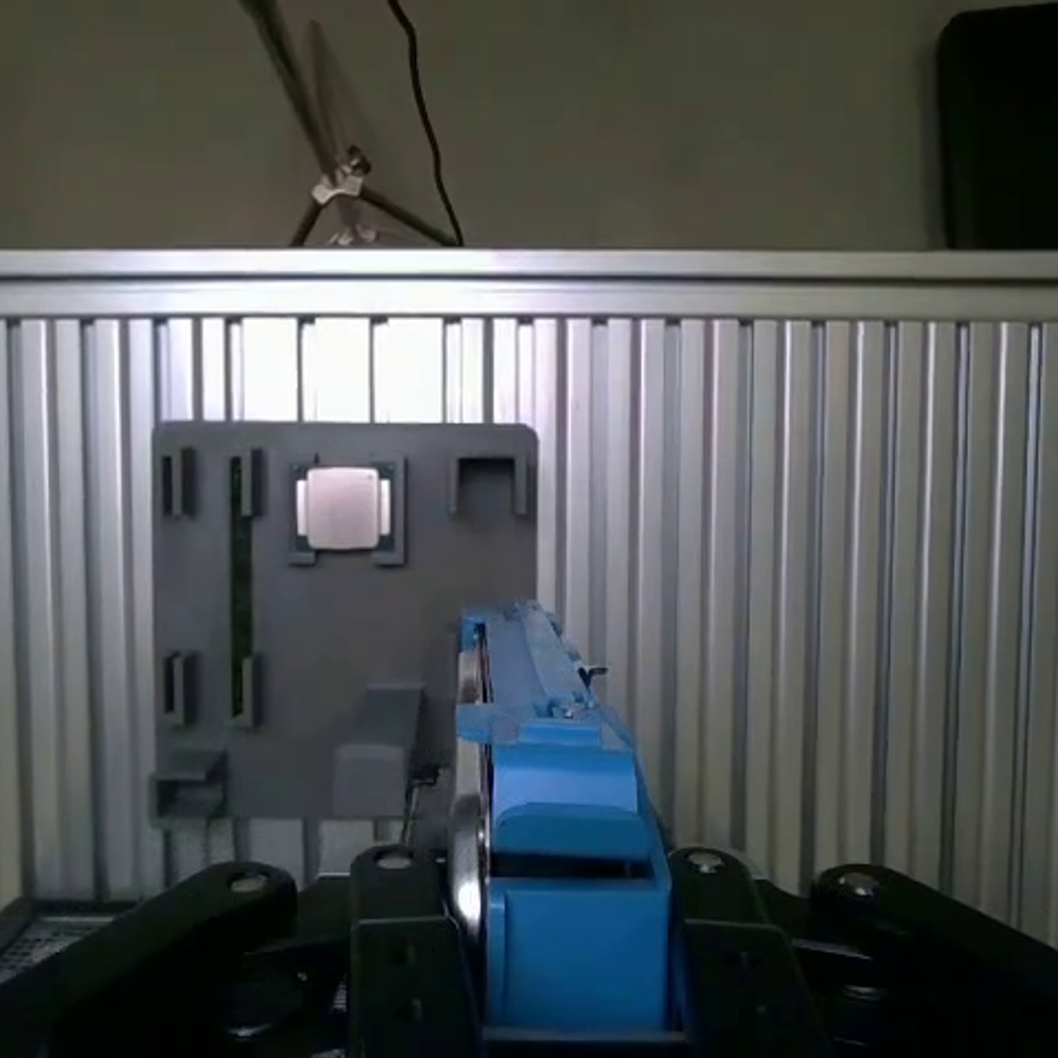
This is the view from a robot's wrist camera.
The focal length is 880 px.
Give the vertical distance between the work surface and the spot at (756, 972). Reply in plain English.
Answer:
Its height is 15.2in.
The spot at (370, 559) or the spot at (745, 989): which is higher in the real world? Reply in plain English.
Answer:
It's the spot at (745, 989).
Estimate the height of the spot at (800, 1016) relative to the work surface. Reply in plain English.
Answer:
Its height is 15.5in.
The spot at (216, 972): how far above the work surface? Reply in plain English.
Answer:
It's 14.7in up.
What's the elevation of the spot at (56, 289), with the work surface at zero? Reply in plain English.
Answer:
Its height is 0.0in.
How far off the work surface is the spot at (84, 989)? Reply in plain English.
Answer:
It's 15.2in up.
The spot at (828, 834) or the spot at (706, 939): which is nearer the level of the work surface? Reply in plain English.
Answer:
The spot at (828, 834) is lower.
